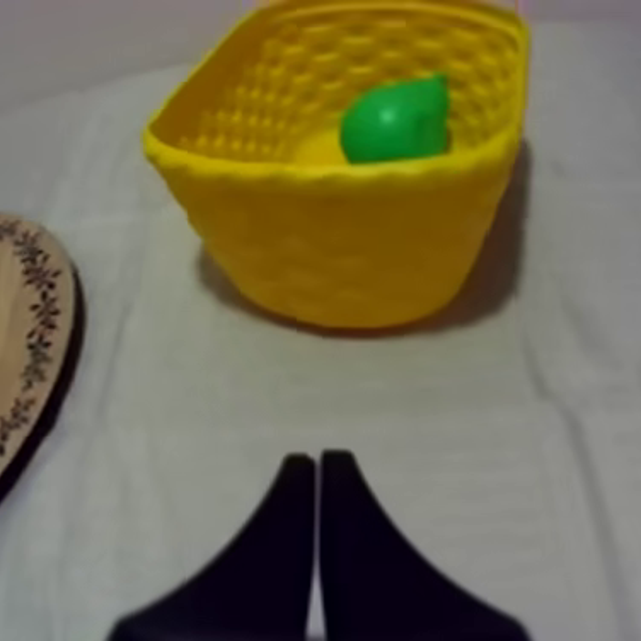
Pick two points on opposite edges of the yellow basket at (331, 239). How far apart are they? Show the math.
Real size ~ 16.0 cm
Edges: (152, 164), (513, 164)
Size in the image = 513 - 152 = 361 px
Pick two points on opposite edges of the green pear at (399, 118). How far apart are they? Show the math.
Real size ~ 6.7 cm
Edges: (341, 126), (448, 113)
Size in the image = sqrt((448 - 341)**2 + (126 - 113)**2) = 108 px
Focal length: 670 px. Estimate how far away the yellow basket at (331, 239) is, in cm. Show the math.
Depth = focal length * real size / size in the image = 670 * 16.0 / 361 = 29.7 cm
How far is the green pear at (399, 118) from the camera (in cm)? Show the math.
Depth = focal length * real size / size in the image = 670 * 6.7 / 108 = 41.6 cm
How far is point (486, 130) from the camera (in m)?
0.41
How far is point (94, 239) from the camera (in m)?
0.42
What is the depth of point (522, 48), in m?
0.34
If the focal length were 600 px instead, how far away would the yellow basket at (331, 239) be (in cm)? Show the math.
Depth = focal length * real size / size in the image = 600 * 16.0 / 361 = 26.6 cm
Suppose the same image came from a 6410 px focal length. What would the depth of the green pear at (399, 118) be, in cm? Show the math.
Depth = focal length * real size / size in the image = 6410 * 6.7 / 108 = 397.7 cm
